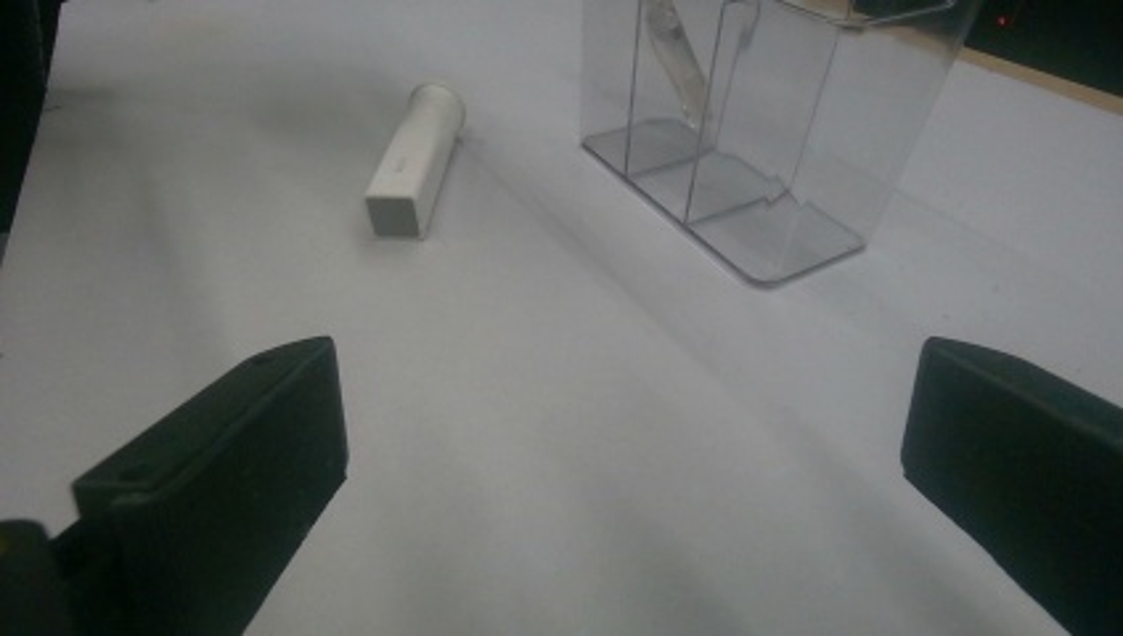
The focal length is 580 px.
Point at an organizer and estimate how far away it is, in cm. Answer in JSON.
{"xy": [758, 99], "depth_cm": 16.8}
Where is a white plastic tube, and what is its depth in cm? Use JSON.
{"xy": [406, 178], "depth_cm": 20.9}
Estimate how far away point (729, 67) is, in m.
0.17
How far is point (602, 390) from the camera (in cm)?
16.5
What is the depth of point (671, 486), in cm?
14.3
